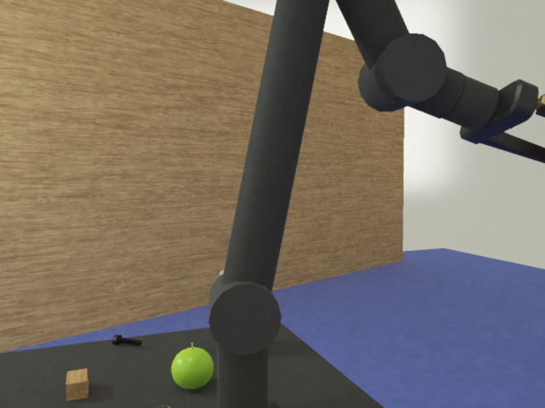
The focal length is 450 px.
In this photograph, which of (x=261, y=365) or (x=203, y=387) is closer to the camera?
(x=261, y=365)

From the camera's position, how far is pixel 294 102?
497mm

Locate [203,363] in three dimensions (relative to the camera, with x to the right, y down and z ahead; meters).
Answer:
(-0.102, 0.236, 0.666)

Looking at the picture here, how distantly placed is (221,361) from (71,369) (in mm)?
375

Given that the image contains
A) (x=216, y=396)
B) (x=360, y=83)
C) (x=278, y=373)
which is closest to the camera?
(x=360, y=83)

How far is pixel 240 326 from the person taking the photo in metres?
0.490

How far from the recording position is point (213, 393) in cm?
66.3

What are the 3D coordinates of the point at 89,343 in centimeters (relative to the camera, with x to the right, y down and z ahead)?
(-35.0, 26.9, 86.5)

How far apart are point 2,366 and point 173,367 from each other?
32.4 centimetres

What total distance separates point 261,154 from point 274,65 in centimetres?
10.0

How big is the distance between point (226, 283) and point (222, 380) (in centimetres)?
11.2

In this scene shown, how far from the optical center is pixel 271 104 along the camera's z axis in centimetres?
49.7

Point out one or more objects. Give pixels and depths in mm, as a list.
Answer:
- block (77, 384): 646 mm

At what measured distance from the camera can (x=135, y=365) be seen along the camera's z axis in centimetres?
76.7

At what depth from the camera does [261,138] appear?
1.643 ft

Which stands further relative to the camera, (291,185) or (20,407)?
(20,407)

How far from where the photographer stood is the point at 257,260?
1.646 feet

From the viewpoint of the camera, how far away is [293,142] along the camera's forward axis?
50.5 cm
